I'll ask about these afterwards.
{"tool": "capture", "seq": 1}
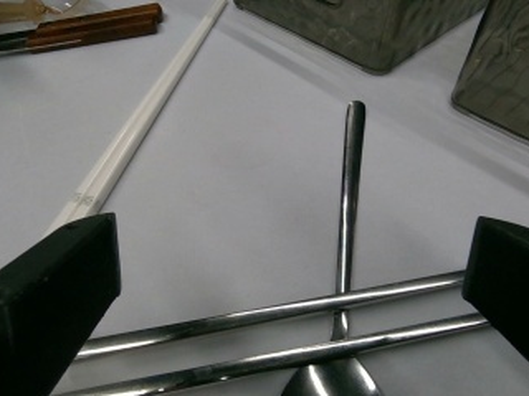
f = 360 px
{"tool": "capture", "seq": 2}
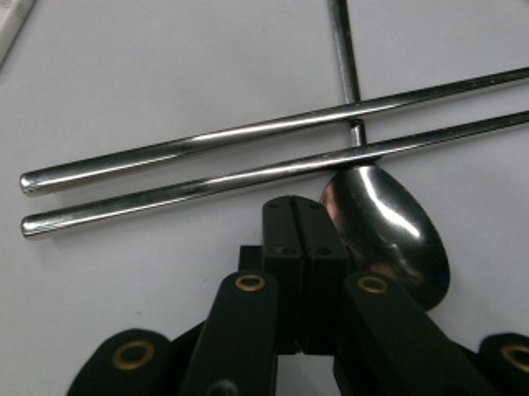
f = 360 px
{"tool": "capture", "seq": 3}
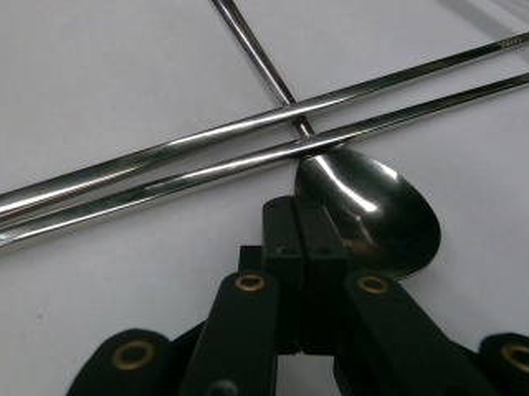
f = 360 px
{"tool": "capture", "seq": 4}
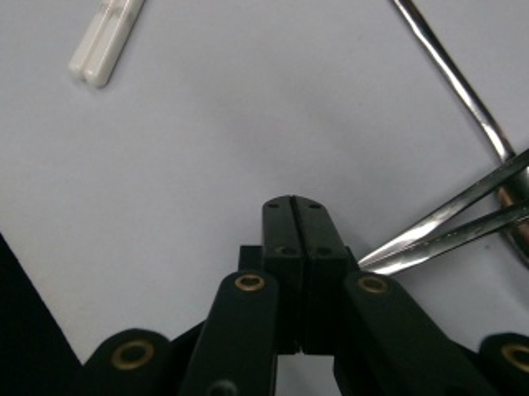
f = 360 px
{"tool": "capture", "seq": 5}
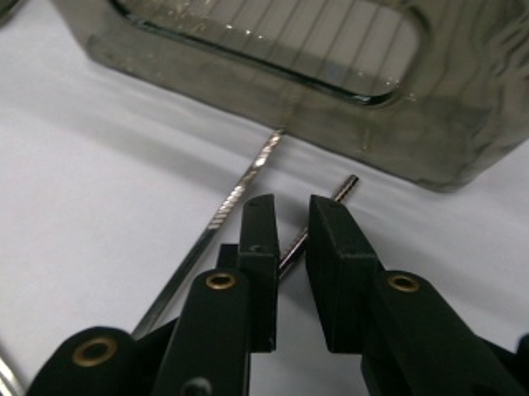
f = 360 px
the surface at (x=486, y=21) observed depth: 2.5 inches
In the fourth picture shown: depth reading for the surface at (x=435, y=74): 5.2 inches
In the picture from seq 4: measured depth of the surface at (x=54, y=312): 4.5 inches
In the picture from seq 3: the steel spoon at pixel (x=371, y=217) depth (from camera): 3.5 inches
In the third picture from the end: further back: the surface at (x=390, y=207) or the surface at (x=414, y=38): The surface at (x=414, y=38)
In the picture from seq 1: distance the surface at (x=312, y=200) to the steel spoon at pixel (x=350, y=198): 0.7 inches
